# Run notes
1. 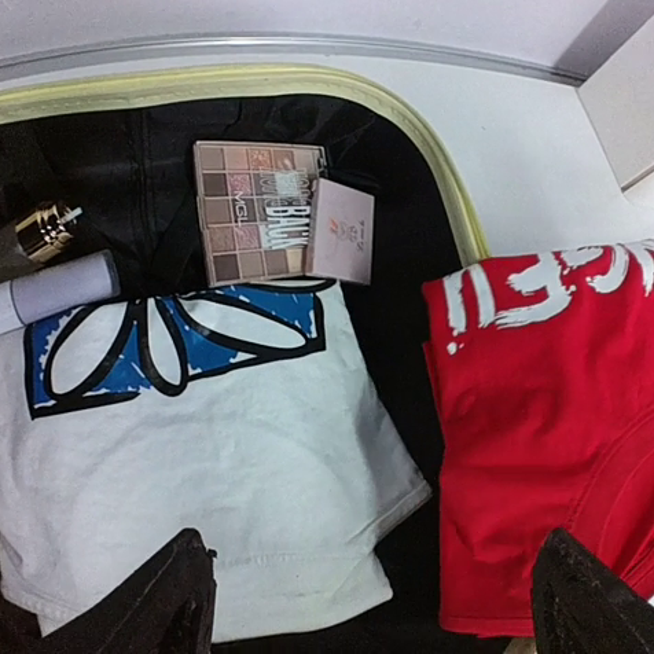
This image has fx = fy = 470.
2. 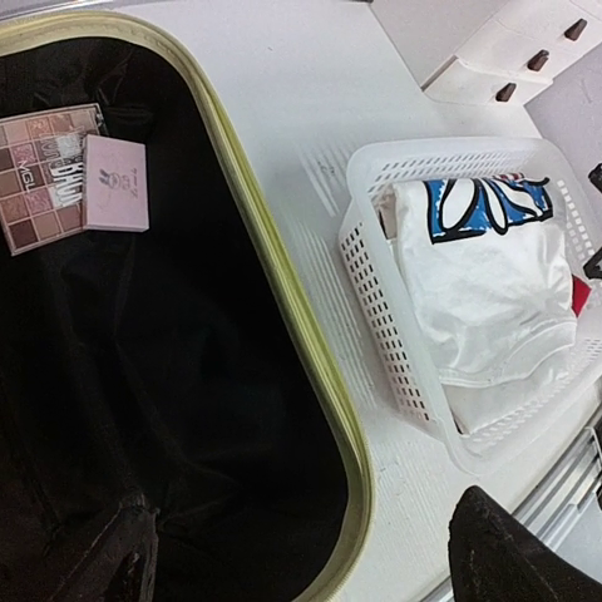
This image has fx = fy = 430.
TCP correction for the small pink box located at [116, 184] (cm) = left by 14.2, up by 3.7
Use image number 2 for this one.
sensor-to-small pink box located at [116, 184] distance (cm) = 29.2
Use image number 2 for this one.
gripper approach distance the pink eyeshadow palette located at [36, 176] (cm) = 20.7
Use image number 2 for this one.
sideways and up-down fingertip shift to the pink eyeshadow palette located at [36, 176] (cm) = left by 19.3, up by 5.4
